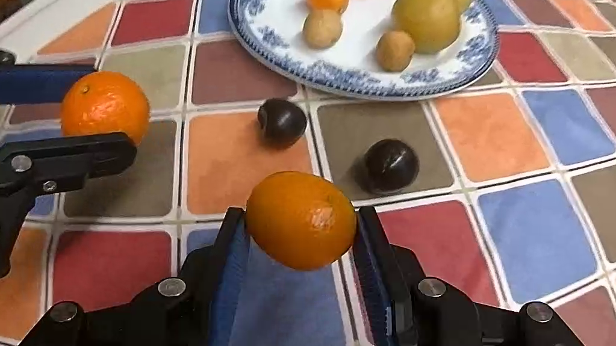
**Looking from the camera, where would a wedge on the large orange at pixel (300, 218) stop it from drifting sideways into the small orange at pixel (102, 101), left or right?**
left

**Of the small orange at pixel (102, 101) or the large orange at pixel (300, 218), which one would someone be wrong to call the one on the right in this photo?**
the small orange

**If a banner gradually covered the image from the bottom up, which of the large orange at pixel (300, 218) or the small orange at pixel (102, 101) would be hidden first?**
the large orange

